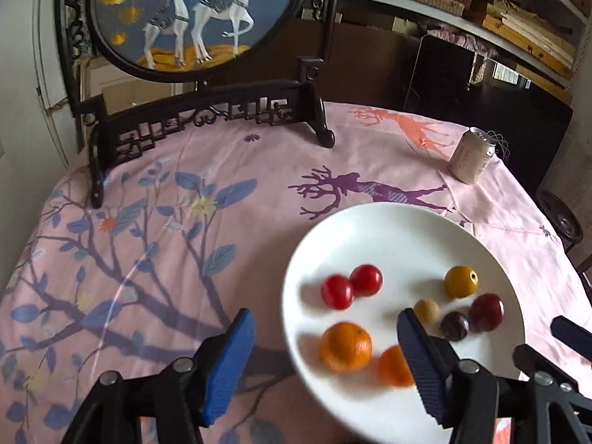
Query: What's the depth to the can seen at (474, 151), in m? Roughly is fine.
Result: 0.39 m.
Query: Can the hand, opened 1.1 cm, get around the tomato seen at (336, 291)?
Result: Nope.
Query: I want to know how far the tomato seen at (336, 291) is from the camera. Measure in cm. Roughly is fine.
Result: 23 cm.
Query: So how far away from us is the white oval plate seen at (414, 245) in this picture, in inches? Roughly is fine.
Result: 12 in.
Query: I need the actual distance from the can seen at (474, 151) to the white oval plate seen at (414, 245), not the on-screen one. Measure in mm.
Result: 227 mm.
